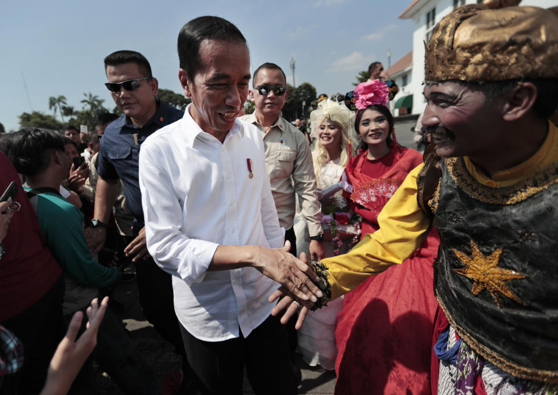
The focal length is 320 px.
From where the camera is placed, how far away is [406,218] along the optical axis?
67.2 inches

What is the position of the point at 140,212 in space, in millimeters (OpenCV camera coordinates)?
(-1145, 122, 2643)

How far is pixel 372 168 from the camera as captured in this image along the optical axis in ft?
10.7

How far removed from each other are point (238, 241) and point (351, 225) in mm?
1872

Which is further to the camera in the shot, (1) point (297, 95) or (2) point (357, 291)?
(1) point (297, 95)

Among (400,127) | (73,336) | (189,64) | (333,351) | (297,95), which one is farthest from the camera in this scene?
(297,95)

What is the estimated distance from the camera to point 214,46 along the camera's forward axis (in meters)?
1.49

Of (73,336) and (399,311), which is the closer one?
(73,336)

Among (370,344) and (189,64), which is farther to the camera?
(370,344)

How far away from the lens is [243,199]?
1745mm

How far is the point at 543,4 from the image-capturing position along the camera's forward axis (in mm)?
19562

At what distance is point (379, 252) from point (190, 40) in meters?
1.45

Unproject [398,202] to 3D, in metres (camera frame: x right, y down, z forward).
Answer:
(0.64, 0.03, 1.72)

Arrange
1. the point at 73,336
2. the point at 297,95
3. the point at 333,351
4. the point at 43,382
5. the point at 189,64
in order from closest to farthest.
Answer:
1. the point at 73,336
2. the point at 189,64
3. the point at 43,382
4. the point at 333,351
5. the point at 297,95

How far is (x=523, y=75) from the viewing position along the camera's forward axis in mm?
1050

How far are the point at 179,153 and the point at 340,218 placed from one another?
7.00 feet

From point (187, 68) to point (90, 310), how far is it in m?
1.17

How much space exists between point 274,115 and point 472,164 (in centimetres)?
228

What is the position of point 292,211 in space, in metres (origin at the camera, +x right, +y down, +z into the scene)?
(0.14, 0.15, 3.31)

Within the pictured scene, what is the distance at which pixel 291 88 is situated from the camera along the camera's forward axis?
45.8 meters

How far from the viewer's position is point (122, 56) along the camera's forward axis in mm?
2695

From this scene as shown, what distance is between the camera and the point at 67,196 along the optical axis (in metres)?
2.95

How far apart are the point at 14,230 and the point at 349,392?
2.28 metres
